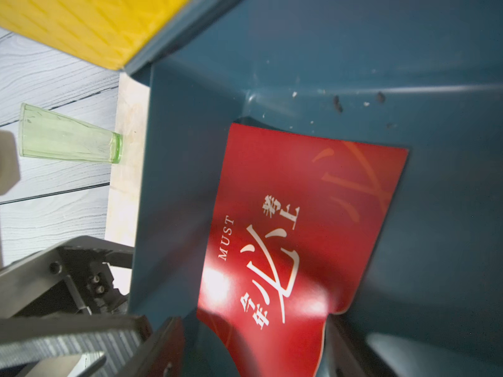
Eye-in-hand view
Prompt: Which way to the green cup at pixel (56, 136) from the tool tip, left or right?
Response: My answer: left.

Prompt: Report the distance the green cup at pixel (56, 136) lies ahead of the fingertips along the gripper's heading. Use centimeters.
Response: About 29.2 cm.

